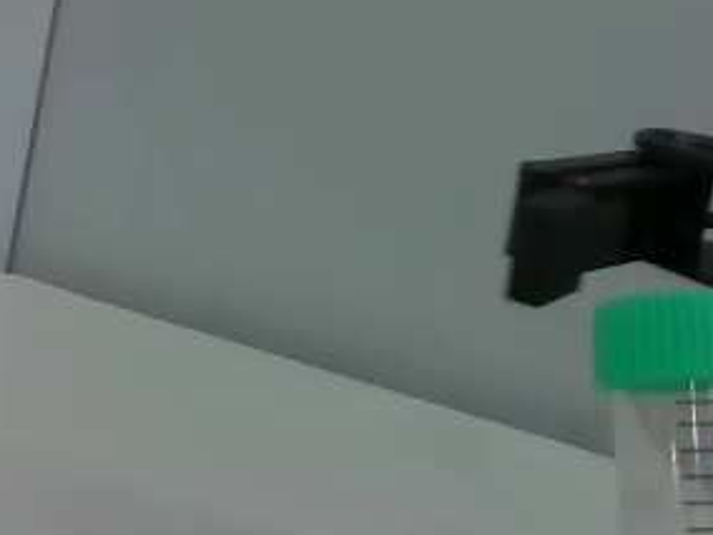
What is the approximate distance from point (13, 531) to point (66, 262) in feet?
0.97

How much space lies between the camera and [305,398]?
799 mm

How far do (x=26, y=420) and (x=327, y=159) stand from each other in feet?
0.76

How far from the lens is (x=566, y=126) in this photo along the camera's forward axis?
798 millimetres

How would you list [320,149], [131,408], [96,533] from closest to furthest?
1. [96,533]
2. [131,408]
3. [320,149]

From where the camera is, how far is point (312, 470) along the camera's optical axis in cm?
71.6

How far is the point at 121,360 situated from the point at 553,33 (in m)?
0.28

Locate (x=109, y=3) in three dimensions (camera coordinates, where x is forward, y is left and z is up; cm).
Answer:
(82.7, 13.4, 14.3)

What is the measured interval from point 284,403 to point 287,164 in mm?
134

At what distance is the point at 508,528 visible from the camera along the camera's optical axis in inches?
28.15

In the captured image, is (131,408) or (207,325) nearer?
(131,408)

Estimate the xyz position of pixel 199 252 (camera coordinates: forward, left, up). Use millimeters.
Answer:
(854, 88, 8)

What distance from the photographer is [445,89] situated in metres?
0.80

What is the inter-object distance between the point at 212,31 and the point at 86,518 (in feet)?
1.00

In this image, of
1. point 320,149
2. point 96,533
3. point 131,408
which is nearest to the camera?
point 96,533

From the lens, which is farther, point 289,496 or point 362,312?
point 362,312

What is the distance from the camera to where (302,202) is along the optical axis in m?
0.83

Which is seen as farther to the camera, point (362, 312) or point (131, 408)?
point (362, 312)

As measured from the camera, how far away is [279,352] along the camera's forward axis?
2.822ft

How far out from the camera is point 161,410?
2.412 ft

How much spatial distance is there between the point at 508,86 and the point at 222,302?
0.662 feet

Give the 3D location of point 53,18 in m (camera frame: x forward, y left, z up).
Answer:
(0.832, 0.164, 0.135)

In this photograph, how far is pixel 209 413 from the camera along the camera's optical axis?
2.451 ft
